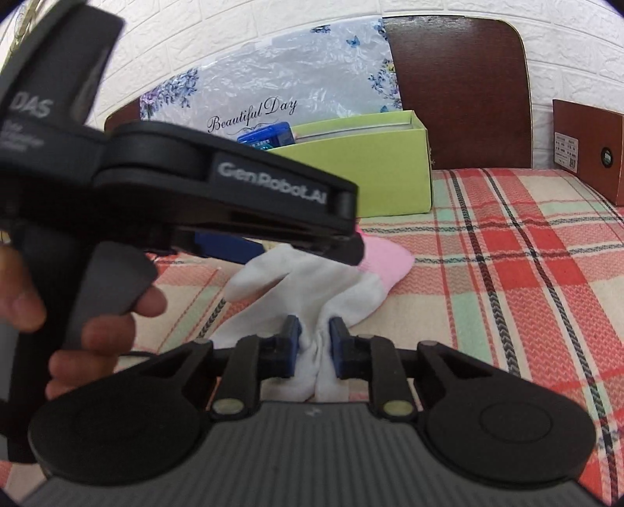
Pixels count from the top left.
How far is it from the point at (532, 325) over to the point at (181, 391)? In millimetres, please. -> 185 millimeters
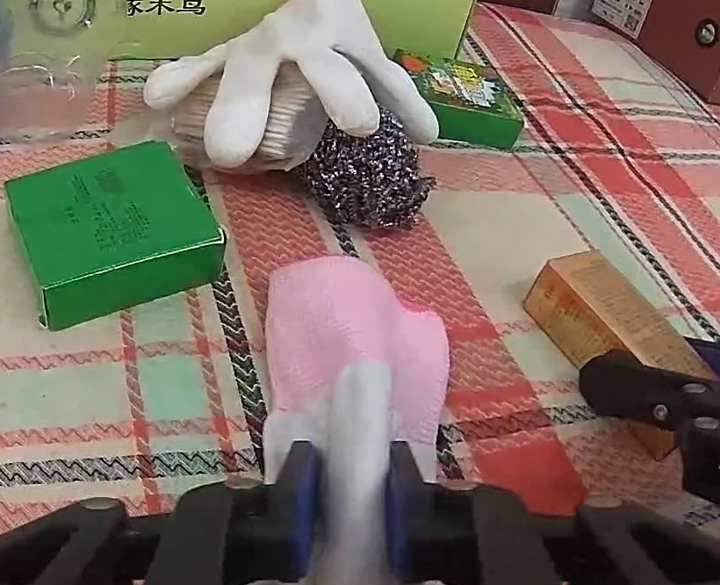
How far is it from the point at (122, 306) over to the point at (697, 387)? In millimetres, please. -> 178 millimeters
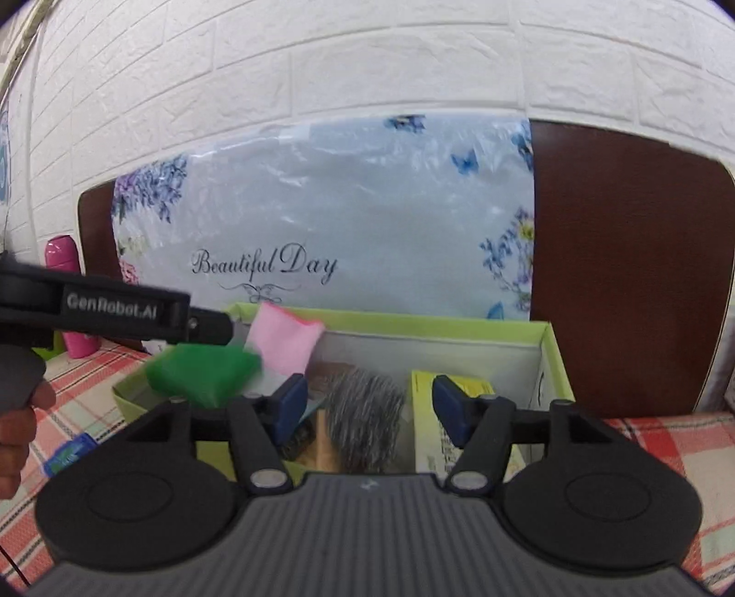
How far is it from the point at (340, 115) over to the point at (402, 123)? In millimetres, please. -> 64 millimeters
